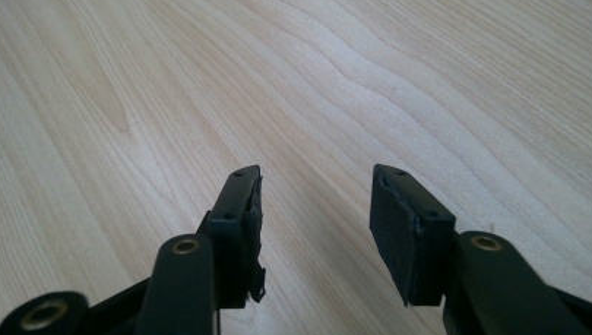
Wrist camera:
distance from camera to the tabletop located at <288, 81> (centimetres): 17
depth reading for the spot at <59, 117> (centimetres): 18
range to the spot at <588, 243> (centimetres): 13
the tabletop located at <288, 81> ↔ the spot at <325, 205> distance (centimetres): 7
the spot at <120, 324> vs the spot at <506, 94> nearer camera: spot at <120, 324>
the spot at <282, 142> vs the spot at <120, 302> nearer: spot at <120, 302>
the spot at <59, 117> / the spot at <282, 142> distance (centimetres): 13
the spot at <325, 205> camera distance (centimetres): 15
